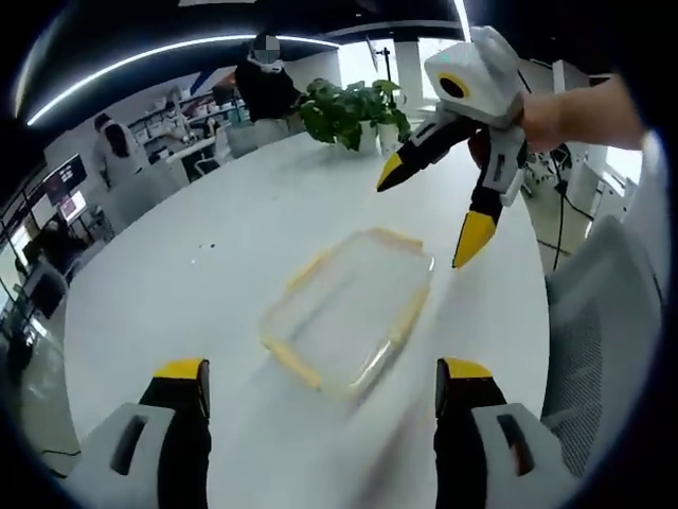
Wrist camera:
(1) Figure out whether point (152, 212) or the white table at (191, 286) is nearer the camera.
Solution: Closer: the white table at (191, 286)
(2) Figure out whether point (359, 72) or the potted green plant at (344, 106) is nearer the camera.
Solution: Closer: the potted green plant at (344, 106)
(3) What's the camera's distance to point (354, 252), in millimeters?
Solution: 348 millimeters from the camera.
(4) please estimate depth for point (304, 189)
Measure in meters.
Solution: About 0.557 meters from the camera.
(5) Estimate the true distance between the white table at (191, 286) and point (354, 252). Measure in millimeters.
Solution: My estimate is 286 millimeters.
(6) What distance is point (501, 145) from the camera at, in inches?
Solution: It's roughly 5.1 inches from the lens.
